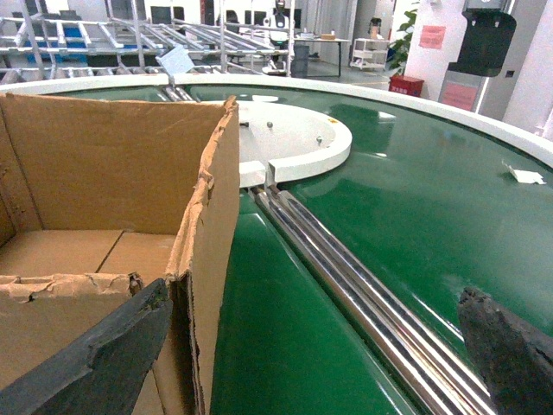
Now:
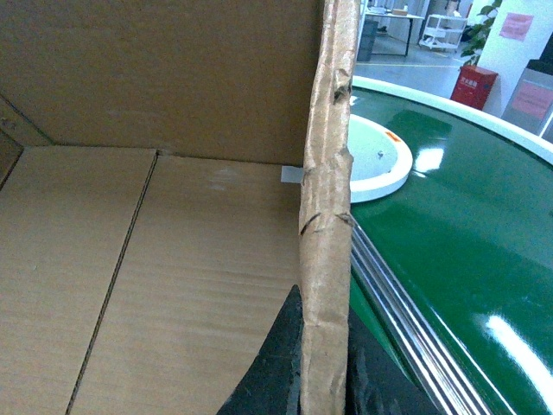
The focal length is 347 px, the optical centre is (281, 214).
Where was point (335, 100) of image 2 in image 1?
moved
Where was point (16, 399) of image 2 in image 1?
out of view
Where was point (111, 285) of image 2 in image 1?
out of view
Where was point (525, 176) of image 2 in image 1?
[467, 146]
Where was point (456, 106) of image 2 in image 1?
[390, 95]
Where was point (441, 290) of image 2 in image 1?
[403, 256]
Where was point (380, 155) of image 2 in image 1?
[319, 140]
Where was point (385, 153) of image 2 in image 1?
[324, 137]
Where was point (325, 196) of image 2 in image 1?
moved
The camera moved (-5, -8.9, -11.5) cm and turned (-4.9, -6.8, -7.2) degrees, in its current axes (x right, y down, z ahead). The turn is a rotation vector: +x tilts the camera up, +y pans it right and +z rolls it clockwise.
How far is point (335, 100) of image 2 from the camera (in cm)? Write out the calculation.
Same point in image 1: it moved, so can't triangulate
Depth by eye ≈ 9.3 cm
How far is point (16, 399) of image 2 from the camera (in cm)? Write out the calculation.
Same point in image 1: out of view, so can't triangulate
Depth by eye ≈ 22.6 cm
